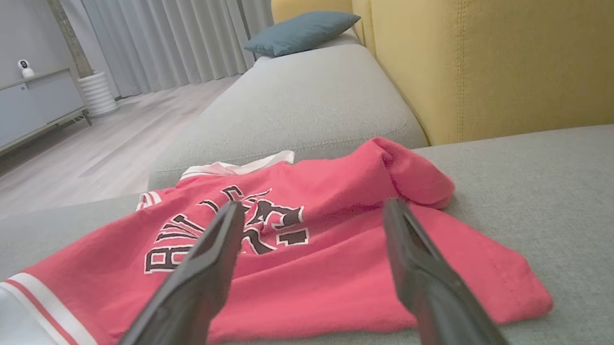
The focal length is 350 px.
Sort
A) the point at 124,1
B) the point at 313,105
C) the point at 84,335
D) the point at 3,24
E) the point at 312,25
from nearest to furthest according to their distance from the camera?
1. the point at 84,335
2. the point at 313,105
3. the point at 312,25
4. the point at 3,24
5. the point at 124,1

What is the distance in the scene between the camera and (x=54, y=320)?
0.227 metres

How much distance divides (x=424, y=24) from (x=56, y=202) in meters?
1.690

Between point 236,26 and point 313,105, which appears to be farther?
point 236,26

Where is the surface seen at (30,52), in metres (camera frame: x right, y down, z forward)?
(-2.314, -1.005, 2.856)

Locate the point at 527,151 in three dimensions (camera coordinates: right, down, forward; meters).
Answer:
(0.240, -0.023, 0.371)

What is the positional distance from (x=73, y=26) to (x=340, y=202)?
161.03 inches

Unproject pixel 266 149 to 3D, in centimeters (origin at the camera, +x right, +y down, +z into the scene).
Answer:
(-7.5, -4.2, 63.7)

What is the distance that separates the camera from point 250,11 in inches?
138.51

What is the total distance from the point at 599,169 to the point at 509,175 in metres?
0.078

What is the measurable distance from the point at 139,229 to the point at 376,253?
0.221 metres

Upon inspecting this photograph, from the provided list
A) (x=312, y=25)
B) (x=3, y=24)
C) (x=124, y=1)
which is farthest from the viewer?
(x=124, y=1)

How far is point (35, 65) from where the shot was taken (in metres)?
2.877

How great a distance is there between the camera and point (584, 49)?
460mm

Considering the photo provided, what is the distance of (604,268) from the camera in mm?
210

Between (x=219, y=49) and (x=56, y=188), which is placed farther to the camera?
(x=219, y=49)

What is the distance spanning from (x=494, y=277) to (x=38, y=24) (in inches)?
154.33

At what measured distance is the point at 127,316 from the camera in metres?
0.237

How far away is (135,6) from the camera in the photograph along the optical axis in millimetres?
3546

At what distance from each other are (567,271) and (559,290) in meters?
0.019

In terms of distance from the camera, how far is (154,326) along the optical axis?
0.066m

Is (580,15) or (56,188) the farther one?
(56,188)

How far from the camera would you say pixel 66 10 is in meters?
3.268
